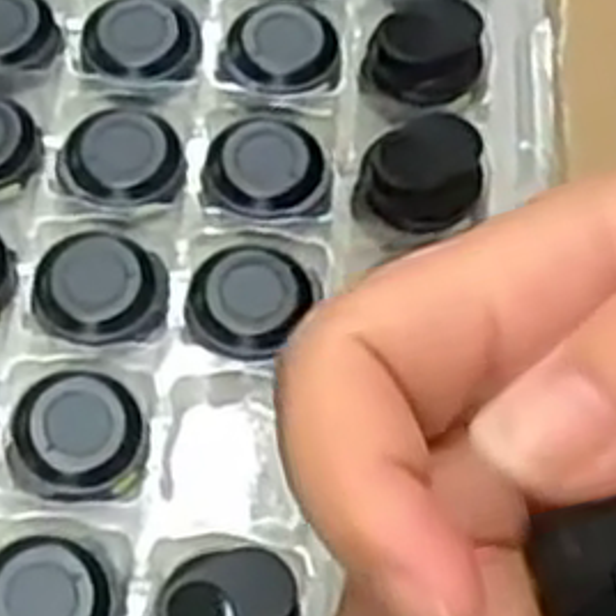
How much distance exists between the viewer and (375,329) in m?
0.189

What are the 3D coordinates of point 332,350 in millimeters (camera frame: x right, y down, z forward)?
(3, 5, 187)

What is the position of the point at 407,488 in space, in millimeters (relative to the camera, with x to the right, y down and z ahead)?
(12, 21, 175)

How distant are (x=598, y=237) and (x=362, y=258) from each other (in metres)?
0.152

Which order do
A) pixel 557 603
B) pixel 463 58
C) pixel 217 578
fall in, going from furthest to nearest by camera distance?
pixel 463 58 → pixel 217 578 → pixel 557 603

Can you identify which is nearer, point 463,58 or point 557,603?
point 557,603

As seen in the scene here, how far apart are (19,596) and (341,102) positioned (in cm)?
14.8

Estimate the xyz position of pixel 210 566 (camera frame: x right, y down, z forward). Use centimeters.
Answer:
(-2.0, 5.2, 29.9)

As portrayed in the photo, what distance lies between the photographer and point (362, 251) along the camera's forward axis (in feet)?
1.140

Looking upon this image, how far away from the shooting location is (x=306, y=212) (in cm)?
35.1

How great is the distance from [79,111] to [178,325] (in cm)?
6.7

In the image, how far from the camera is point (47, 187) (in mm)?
346

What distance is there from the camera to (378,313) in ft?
0.626

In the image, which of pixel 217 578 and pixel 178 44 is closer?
pixel 217 578

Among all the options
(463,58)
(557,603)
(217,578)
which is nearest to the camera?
(557,603)

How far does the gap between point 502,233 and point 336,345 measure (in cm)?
3.1

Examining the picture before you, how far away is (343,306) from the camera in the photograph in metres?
0.191

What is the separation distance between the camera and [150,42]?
0.367m

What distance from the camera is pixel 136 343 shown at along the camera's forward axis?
0.333 m

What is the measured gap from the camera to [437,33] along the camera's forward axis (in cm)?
36.2

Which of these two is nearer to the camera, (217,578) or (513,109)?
(217,578)
